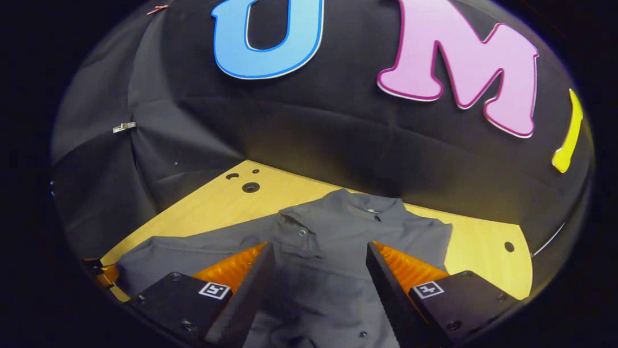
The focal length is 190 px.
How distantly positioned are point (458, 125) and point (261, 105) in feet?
1.483

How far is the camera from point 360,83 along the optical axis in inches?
11.34

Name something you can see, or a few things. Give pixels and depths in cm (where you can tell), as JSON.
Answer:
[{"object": "booth wall", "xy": [319, 129], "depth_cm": 41.0}, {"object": "small metal clip", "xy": [123, 127]}, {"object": "collar", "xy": [373, 209], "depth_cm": 44.5}, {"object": "table", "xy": [467, 243]}]

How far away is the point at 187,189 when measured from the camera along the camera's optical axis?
0.563 meters

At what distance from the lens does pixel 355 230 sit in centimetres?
38.3

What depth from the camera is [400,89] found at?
0.854 feet

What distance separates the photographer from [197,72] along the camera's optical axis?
0.397 metres

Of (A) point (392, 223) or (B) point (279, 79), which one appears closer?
(B) point (279, 79)

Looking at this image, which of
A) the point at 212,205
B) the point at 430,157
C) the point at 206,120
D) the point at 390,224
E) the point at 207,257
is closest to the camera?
the point at 207,257

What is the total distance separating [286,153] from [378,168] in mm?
262

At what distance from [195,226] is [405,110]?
55.7cm

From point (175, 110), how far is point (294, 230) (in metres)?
0.650

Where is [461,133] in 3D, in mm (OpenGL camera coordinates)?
(300, 89, -258)

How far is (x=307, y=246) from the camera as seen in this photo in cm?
33.0

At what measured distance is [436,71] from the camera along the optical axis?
0.667 feet

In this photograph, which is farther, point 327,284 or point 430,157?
point 430,157

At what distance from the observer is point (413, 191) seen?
43.2cm

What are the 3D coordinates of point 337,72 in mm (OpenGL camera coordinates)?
(50, 215, -288)
